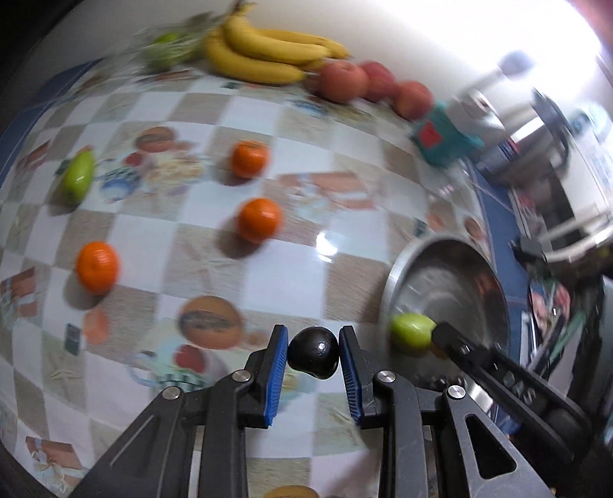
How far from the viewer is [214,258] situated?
177mm

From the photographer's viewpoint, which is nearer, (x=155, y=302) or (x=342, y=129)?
(x=155, y=302)

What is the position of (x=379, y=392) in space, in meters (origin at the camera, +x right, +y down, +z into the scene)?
(0.024, 0.043, 0.071)

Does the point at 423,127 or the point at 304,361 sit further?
the point at 423,127

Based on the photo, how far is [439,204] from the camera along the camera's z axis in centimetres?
28.5

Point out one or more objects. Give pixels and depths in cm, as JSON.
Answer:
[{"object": "dark fruit", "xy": [313, 358], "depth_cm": 11.0}]

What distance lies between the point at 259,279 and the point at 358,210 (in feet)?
0.404

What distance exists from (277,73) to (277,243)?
0.807 ft

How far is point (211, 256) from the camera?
177mm

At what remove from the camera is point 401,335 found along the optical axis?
0.183 m

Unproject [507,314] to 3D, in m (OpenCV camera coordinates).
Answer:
(0.271, 0.062, 0.236)

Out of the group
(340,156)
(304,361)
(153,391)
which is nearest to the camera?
(304,361)

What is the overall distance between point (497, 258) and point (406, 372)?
28.6 centimetres

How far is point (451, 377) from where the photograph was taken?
0.217m

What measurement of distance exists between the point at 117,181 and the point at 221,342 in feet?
0.615

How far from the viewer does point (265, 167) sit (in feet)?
0.645

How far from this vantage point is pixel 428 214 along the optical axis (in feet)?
0.878

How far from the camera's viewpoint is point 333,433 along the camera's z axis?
165 millimetres
